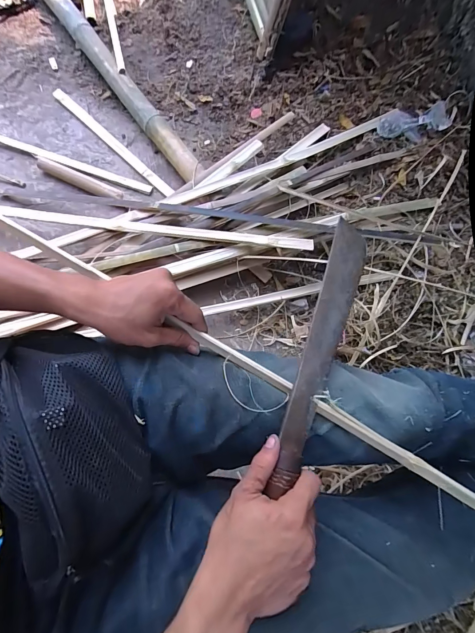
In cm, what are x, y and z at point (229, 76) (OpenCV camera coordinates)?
(-2.4, -70.0, 96.6)

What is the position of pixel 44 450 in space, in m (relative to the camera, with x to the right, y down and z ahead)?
(-0.152, 0.106, 0.261)

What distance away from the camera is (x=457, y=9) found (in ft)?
2.76

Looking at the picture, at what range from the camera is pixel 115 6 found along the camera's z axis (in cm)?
109.8

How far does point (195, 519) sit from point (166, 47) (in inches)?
49.80

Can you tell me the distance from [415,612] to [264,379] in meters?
0.28

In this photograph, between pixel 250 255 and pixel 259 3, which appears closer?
pixel 250 255

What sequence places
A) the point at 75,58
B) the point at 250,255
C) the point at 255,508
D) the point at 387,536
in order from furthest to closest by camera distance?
the point at 75,58
the point at 250,255
the point at 387,536
the point at 255,508

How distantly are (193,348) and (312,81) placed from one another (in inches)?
34.92

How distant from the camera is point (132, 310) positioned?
333 millimetres

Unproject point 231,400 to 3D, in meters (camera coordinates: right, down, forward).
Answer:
(-0.006, 0.090, 0.356)

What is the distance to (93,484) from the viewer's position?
278 millimetres

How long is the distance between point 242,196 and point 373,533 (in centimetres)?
68.7

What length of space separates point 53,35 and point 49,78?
0.18 meters

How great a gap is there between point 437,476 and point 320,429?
0.12 m

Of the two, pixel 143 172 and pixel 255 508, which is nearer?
pixel 255 508

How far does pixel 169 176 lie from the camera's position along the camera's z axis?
898mm

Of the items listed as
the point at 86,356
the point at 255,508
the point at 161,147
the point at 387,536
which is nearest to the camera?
the point at 255,508

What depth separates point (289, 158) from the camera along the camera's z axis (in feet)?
2.69

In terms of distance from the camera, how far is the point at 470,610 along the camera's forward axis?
568 mm

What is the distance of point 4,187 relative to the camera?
863 mm

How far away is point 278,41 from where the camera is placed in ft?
2.97

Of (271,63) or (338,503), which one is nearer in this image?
(338,503)
